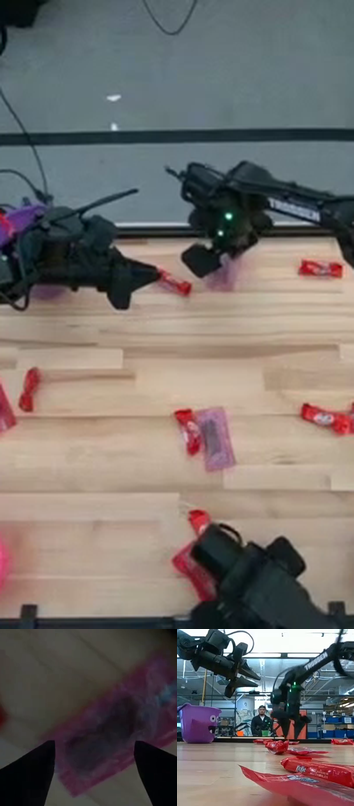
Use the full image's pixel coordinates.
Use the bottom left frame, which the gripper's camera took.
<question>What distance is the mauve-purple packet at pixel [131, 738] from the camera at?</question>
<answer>127 mm.</answer>
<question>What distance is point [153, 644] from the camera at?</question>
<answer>106 mm.</answer>
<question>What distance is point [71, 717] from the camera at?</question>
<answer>125 mm.</answer>
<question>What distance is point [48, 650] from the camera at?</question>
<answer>111 mm.</answer>
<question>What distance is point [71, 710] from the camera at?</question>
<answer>123 mm.</answer>
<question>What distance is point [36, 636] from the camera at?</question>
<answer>109 mm.</answer>
